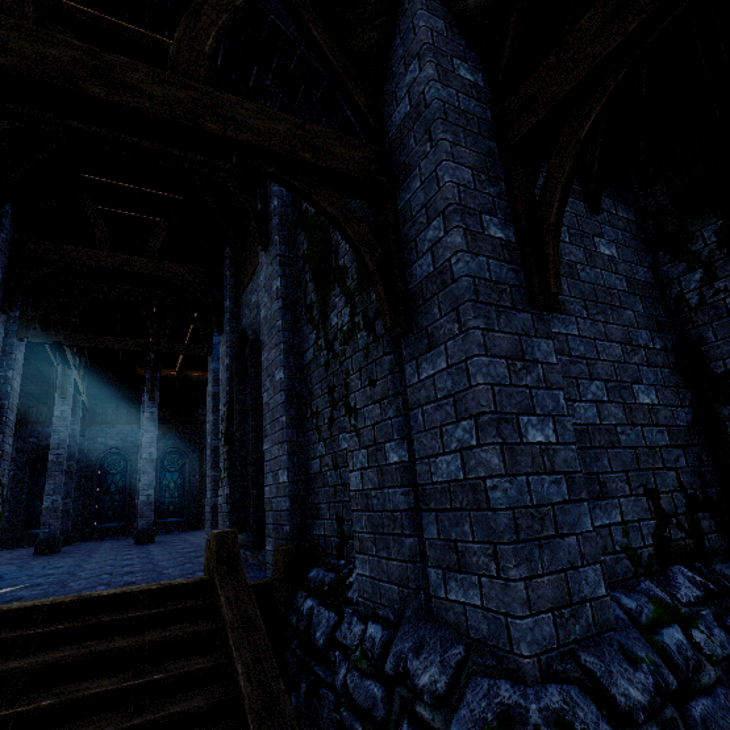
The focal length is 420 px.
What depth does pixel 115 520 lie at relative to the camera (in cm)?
2143

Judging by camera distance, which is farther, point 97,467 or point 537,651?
point 97,467

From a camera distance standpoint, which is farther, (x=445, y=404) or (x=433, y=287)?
(x=433, y=287)

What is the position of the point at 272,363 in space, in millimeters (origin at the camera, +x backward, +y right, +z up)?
(-6496, -1437, 10)

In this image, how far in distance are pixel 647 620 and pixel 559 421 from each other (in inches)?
55.6

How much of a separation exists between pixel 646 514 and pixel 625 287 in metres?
2.24

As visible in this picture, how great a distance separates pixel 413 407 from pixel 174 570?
7025mm

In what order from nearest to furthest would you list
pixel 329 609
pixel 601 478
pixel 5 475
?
pixel 601 478 → pixel 329 609 → pixel 5 475

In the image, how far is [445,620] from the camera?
2719 mm

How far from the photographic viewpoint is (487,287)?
2.93 m

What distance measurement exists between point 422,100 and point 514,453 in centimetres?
278

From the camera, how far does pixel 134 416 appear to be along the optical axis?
909 inches

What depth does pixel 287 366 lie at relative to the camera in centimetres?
620

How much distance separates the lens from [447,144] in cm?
320

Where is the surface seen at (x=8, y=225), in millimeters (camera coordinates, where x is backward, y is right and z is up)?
(-8549, -7419, 2890)

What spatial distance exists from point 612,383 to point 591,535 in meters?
1.63

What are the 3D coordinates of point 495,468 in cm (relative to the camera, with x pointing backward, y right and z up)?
(-248, 76, -61)

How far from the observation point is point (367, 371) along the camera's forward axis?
3870 mm

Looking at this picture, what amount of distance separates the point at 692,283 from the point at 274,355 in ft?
16.9

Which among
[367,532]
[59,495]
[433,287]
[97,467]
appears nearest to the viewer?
[433,287]

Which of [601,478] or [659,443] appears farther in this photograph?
[659,443]

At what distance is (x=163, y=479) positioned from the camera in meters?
23.2

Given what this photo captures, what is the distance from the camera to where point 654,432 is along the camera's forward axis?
3.90m
